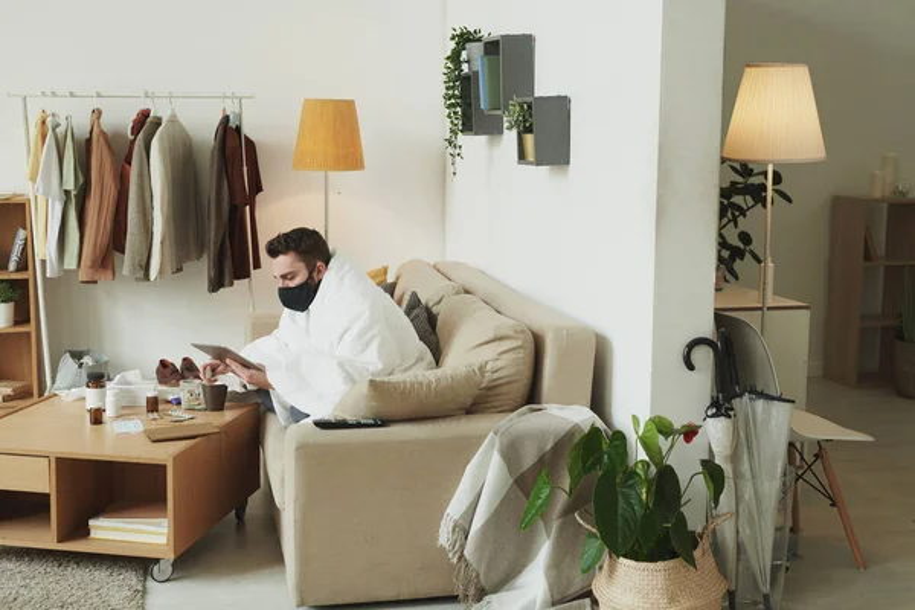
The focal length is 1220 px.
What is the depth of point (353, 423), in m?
3.607
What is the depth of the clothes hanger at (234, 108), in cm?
608.2
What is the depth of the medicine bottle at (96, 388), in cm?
418.8
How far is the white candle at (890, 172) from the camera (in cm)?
675.0
